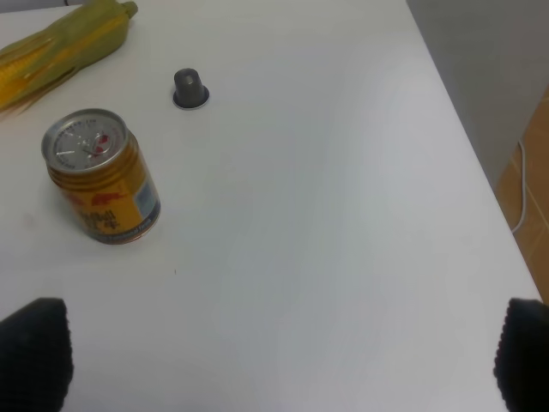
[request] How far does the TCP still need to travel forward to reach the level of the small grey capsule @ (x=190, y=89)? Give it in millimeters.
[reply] 415 mm
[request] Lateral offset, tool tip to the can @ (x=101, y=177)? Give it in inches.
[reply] 4.6 in left
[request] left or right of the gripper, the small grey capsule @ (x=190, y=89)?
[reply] left
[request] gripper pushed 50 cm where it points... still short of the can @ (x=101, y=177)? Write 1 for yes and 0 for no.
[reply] 0
